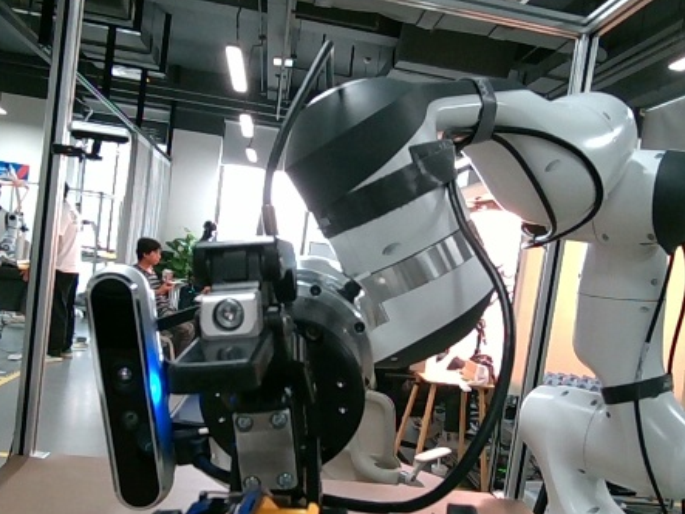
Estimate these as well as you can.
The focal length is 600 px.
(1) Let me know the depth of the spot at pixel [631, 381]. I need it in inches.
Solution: The distance from the camera to the spot at pixel [631, 381] is 27.1 inches.
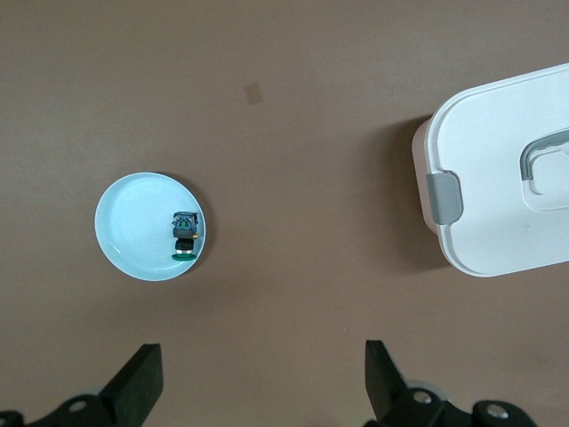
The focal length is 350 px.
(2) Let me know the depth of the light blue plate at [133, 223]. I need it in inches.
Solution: The distance from the camera to the light blue plate at [133, 223] is 22.8 inches.
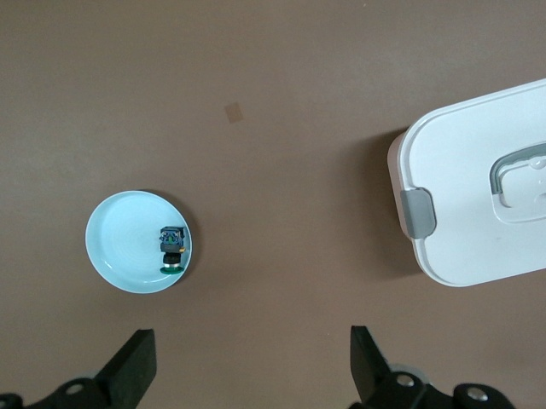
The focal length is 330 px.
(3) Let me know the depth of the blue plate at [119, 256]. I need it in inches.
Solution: The distance from the camera to the blue plate at [119, 256] is 23.0 inches.
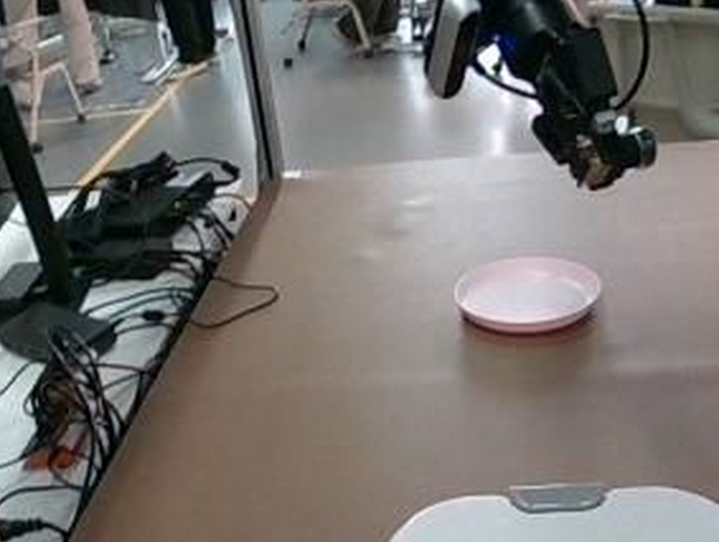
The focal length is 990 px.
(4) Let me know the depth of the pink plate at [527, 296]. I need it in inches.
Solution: The distance from the camera to the pink plate at [527, 296] is 49.0 inches.
